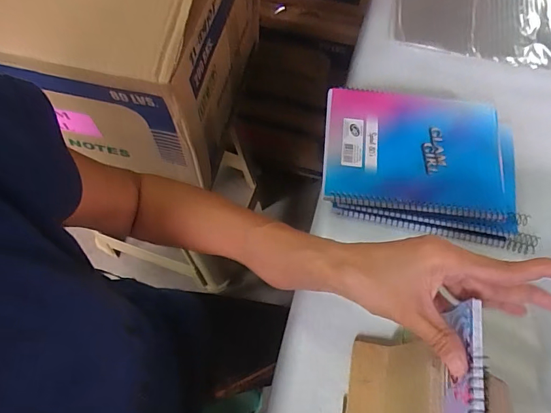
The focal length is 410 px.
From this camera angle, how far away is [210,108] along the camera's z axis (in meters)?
0.533

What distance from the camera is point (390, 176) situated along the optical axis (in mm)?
459

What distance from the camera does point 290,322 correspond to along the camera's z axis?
42.4 cm

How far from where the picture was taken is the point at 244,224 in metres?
0.342

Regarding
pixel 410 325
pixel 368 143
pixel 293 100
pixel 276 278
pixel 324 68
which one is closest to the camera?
pixel 410 325

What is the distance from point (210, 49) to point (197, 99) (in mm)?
62

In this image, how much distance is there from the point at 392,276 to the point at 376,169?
7.82 inches

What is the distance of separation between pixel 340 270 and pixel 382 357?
15.6 centimetres

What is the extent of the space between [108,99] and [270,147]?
75.0cm

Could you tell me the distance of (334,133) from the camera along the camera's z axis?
0.470 metres

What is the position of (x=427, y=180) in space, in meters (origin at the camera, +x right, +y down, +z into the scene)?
(0.172, -0.030, 0.464)

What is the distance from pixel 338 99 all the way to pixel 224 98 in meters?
0.186

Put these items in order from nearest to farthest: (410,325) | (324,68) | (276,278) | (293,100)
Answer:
(410,325), (276,278), (324,68), (293,100)

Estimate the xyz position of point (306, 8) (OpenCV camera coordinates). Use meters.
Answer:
(0.056, -0.351, 0.722)

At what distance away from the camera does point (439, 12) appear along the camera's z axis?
2.061 ft

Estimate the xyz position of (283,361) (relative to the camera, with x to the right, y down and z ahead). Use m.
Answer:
(0.009, 0.157, 0.413)

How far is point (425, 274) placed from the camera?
27.7 centimetres

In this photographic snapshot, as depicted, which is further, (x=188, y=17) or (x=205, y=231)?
(x=188, y=17)

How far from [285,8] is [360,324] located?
1.885ft

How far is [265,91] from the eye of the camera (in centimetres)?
92.4

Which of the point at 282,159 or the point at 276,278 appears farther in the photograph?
the point at 282,159

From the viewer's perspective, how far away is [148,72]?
39.1 cm
